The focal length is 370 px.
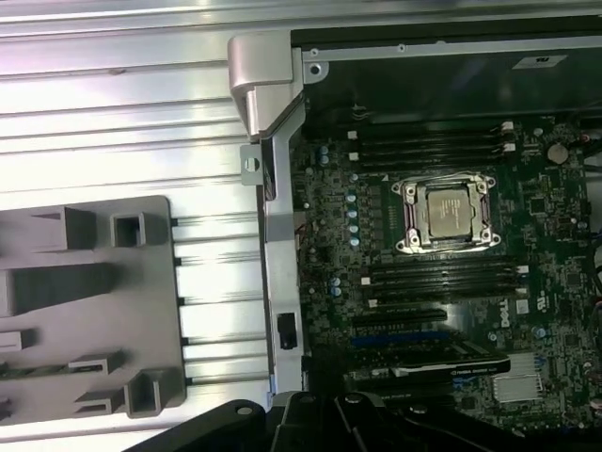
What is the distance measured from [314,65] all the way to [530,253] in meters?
0.29

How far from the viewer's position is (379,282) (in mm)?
354

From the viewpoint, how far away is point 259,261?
0.37 m

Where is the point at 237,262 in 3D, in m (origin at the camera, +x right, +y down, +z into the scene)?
(-0.062, 0.031, 0.373)

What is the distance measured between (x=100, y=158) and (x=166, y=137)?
0.232ft

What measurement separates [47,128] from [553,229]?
51.6 cm

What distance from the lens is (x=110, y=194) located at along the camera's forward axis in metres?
0.37

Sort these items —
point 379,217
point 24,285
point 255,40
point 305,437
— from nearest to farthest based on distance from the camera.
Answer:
point 305,437 < point 255,40 < point 24,285 < point 379,217

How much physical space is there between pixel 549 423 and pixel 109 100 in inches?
21.23

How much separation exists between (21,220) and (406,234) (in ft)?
1.24

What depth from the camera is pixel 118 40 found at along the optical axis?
1.245 feet

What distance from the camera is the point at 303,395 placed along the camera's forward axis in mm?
123

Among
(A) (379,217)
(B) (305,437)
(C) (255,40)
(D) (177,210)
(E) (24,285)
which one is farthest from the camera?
(D) (177,210)

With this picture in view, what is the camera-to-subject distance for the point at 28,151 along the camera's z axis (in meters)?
0.37

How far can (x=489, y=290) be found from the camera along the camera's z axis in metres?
0.35

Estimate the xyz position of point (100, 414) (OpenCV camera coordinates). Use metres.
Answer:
(-0.181, 0.167, 0.335)

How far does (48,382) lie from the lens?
357 millimetres

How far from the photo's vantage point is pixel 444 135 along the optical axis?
360mm

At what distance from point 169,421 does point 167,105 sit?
315 mm

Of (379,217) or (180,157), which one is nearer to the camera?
(379,217)

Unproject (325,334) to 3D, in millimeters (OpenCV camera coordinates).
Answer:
(25, 98, 353)

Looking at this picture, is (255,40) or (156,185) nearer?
(255,40)

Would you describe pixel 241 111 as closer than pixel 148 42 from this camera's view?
Yes
